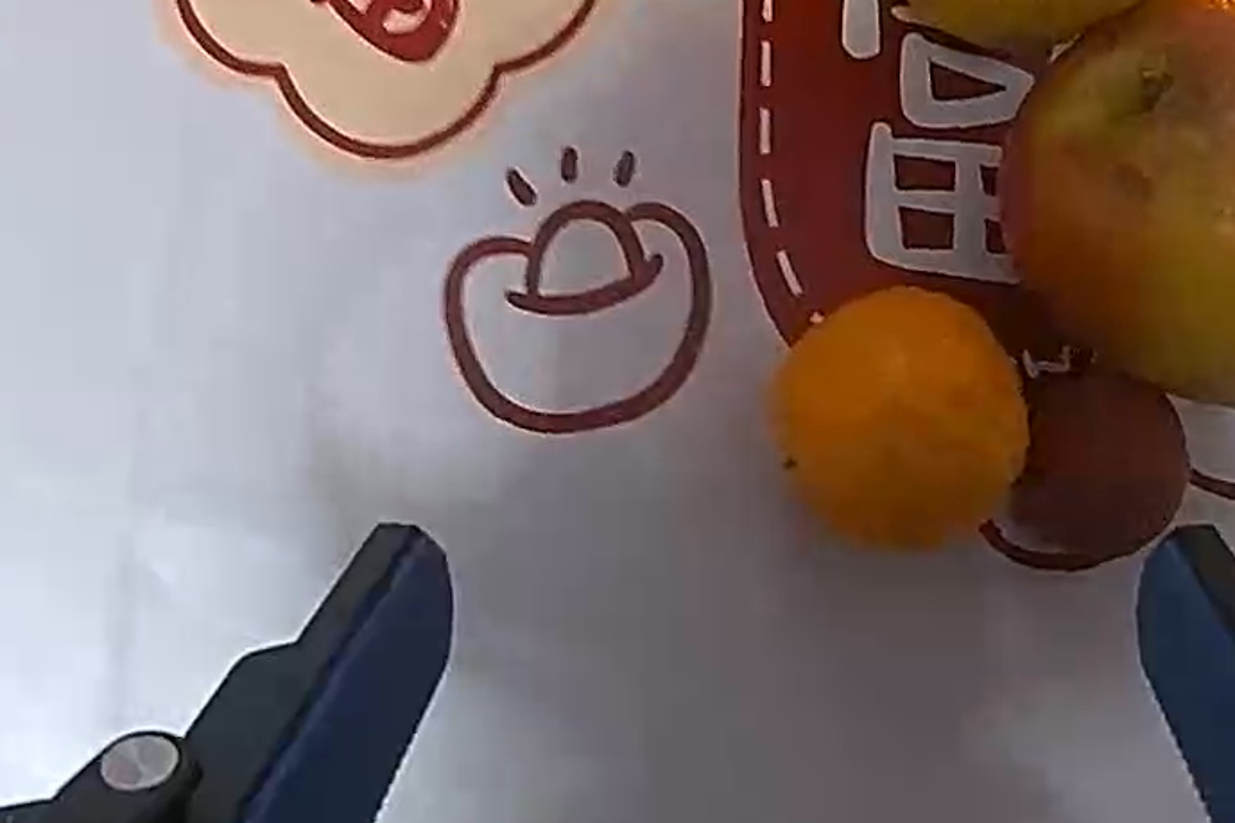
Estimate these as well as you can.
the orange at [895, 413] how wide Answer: 3.7 centimetres
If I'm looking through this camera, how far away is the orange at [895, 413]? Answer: 15.7 centimetres
